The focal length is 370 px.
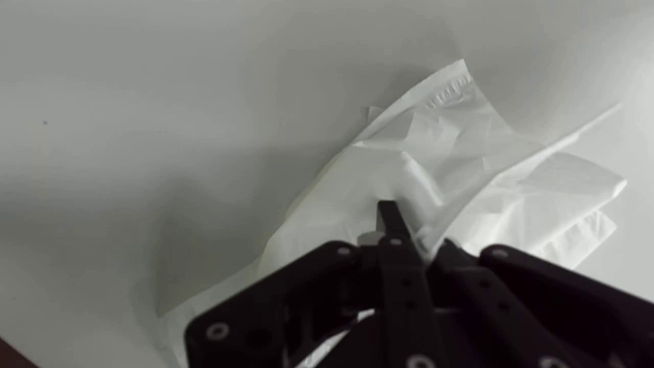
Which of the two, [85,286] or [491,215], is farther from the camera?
[85,286]

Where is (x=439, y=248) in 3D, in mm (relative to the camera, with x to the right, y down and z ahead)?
(37, 21, 126)

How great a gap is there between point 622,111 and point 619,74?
0.088 ft

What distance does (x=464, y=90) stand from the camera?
0.886 ft

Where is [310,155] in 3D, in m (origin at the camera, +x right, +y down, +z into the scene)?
(-0.014, -0.023, 0.282)

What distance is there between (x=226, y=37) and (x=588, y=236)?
0.311 meters

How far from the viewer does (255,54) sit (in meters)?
0.271

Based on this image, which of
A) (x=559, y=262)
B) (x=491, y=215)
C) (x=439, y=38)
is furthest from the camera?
(x=559, y=262)

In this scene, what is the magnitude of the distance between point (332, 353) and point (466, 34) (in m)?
0.252

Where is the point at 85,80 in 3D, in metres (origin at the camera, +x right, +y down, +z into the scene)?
(-0.179, -0.078, 0.276)

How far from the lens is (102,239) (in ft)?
0.968

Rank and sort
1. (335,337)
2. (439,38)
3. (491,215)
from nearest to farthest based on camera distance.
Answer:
(335,337) → (491,215) → (439,38)

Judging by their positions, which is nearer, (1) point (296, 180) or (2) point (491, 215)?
(2) point (491, 215)

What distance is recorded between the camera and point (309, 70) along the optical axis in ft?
0.893

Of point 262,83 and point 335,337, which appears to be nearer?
point 335,337

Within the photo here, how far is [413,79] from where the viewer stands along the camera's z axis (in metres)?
0.271

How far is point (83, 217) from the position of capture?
0.293m

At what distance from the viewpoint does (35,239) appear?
0.971ft

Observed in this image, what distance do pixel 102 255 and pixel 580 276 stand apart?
31.6cm

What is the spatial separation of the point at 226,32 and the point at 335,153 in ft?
0.382

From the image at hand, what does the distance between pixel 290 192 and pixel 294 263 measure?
175mm

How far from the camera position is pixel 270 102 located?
0.276 meters

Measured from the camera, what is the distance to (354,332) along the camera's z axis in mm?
90
